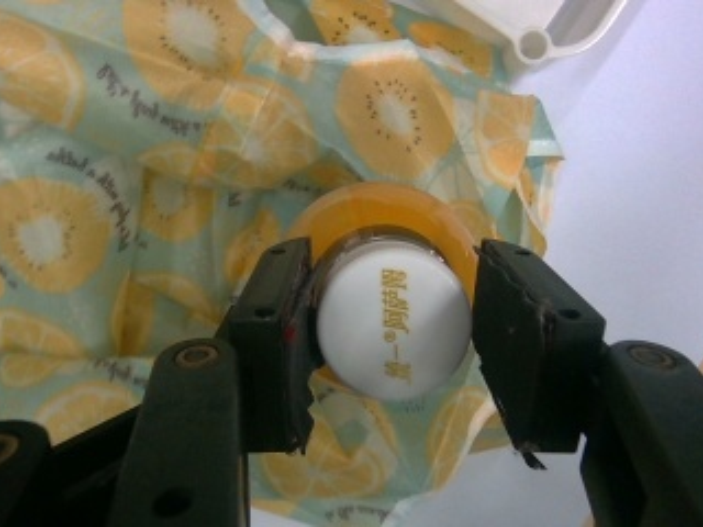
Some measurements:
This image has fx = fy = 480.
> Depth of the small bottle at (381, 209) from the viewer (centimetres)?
Around 11.8cm
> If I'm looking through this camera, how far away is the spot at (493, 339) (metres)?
Around 0.094m
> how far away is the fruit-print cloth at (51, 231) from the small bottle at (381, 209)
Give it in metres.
Around 0.138m
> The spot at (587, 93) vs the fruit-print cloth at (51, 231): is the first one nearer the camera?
Nope
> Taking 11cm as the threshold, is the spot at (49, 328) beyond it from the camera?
Yep
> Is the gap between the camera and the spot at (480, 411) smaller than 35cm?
Yep
